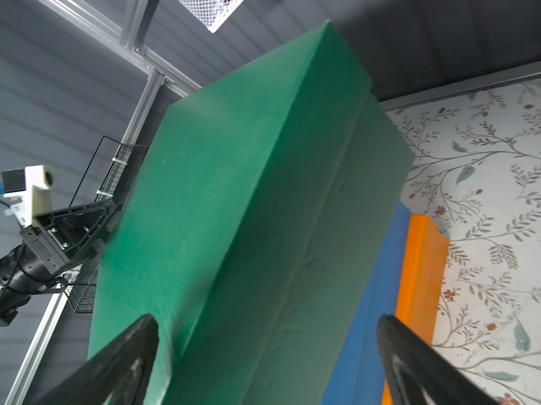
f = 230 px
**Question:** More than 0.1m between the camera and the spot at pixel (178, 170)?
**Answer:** Yes.

